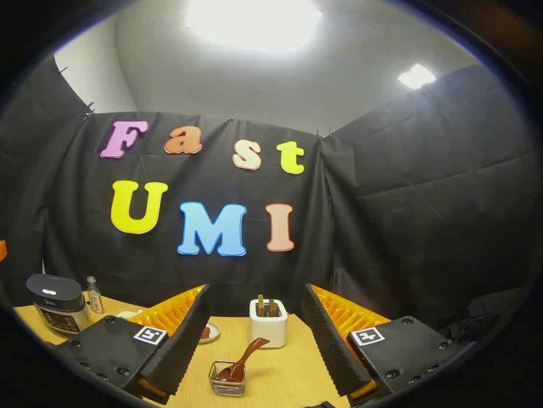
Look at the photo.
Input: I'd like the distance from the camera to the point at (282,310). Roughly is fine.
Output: I'd say 0.54 metres.
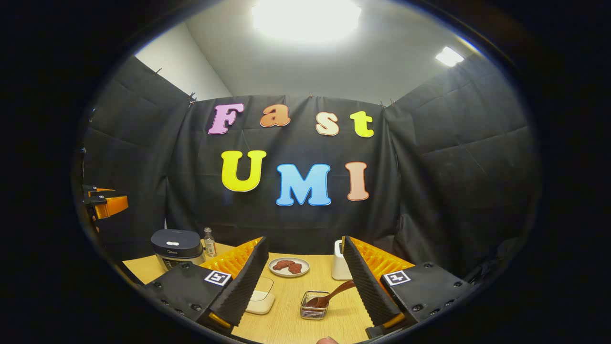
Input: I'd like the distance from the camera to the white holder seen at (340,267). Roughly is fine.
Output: I'd say 0.49 metres.
